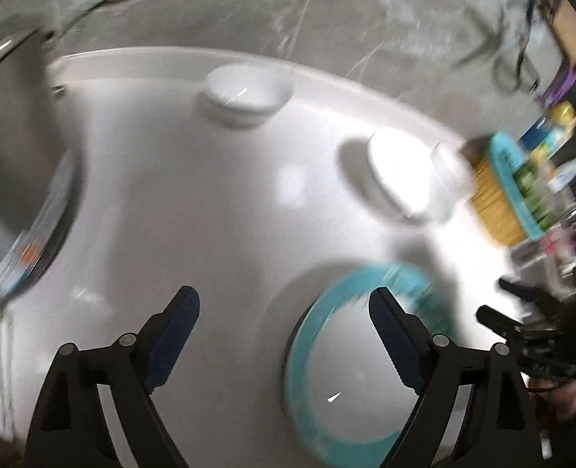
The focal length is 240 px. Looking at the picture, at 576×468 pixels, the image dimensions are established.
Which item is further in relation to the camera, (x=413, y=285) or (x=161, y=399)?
(x=413, y=285)

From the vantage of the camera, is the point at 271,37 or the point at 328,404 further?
the point at 271,37

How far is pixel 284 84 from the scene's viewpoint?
30.0cm

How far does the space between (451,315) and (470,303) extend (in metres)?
0.06

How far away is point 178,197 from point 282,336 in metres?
0.16

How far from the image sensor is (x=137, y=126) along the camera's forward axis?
228mm

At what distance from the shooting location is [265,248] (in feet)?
0.71

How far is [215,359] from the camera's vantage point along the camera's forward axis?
0.539ft

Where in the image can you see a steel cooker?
[20,169]

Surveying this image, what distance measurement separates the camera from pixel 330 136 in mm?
310

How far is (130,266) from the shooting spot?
171mm

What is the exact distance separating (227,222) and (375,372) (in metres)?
0.20

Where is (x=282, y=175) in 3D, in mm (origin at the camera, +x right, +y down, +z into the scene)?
(-6, -63, 256)

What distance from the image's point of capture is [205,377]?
6.12 inches

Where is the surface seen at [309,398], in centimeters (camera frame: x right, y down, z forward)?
(1.9, 13.8, 16.8)

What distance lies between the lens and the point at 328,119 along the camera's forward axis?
12.87 inches

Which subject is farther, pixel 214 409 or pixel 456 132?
pixel 456 132

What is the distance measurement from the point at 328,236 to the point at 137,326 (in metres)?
0.20
